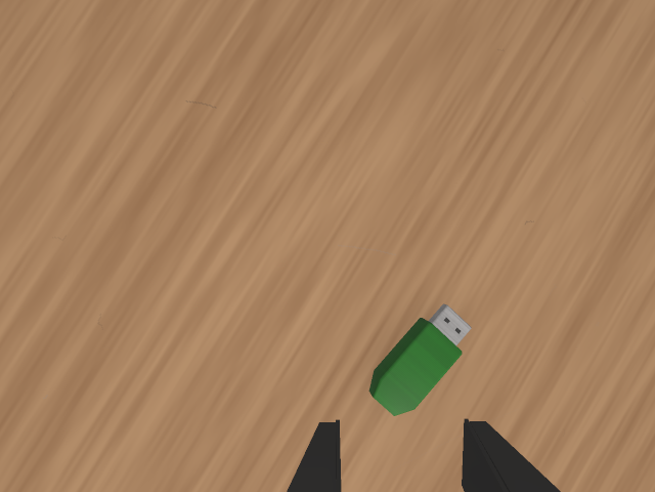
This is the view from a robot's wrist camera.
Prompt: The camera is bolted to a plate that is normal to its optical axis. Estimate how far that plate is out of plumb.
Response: 84 degrees

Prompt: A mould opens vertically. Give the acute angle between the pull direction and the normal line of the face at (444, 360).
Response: 0 degrees

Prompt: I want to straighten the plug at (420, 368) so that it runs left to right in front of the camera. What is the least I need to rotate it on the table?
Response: 48 degrees

